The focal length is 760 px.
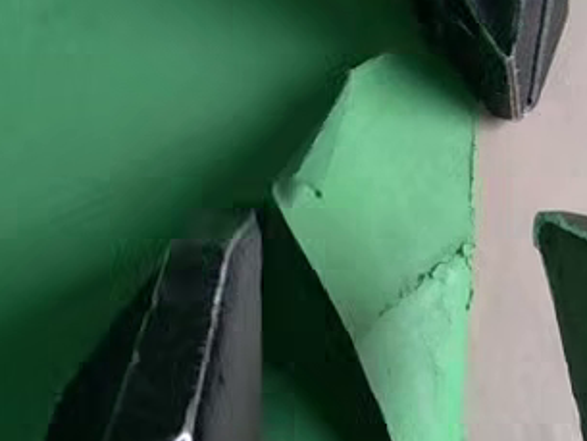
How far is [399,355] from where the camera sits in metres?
0.108

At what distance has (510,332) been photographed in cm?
12.4

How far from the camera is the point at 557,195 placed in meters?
0.136

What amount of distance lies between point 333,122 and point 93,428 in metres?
0.068

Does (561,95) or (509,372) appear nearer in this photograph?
(509,372)

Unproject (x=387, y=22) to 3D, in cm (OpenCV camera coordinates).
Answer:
(1.8, -3.7, 13.7)

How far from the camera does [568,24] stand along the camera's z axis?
0.486 feet

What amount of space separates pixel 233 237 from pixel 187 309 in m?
0.012

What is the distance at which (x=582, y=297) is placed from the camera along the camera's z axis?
0.282ft

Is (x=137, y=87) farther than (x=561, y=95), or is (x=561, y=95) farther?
(x=561, y=95)

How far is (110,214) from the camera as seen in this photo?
113mm

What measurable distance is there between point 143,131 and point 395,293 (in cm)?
4.6

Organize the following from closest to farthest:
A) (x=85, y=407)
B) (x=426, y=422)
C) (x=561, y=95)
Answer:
(x=85, y=407) < (x=426, y=422) < (x=561, y=95)

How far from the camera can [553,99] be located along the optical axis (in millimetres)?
142

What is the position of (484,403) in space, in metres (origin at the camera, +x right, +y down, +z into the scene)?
(0.030, 0.028, 0.119)

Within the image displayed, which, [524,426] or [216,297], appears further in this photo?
[524,426]

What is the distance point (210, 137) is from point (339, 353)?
0.133 feet

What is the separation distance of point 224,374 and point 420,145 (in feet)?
0.218

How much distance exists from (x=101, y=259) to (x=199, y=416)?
53mm

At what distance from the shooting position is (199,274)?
7.5 cm

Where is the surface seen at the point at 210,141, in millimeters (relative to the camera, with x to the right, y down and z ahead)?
(-13, -13, 120)

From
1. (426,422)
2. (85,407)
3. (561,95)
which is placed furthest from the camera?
(561,95)

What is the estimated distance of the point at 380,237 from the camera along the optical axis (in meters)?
0.113
